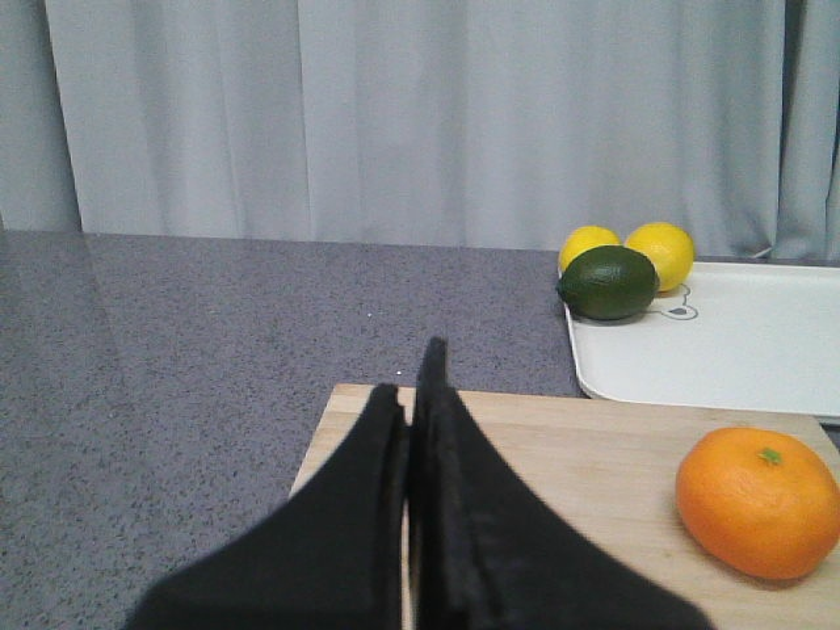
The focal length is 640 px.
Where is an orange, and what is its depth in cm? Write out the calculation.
Location: (756, 492)
Opposite edges: (757, 428), (757, 576)
Size in pixels = 576 - 428 = 148 px
Physical size: about 7.1 cm
Distance from the camera = focal length * physical size / size in pixels = 640 * 7.1 / 148 = 30.7 cm
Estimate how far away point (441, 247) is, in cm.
76.6
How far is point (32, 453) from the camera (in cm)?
43.0
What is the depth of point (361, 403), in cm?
44.8
